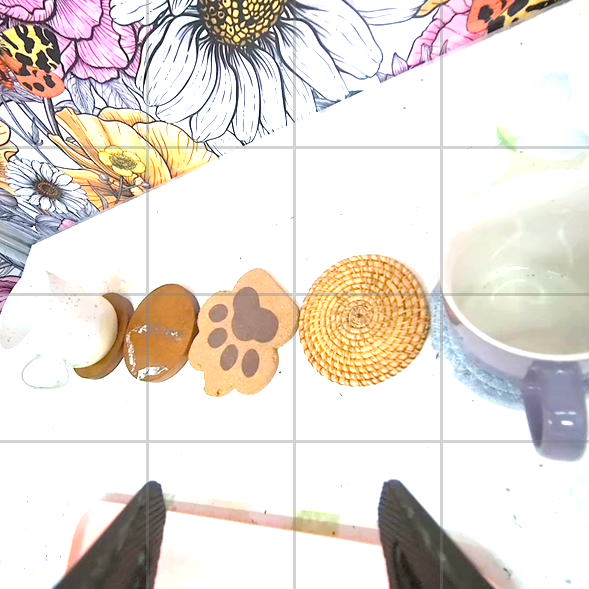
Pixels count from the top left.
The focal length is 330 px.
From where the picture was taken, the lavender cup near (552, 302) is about 21 centimeters away.
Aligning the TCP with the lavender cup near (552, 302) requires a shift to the right.
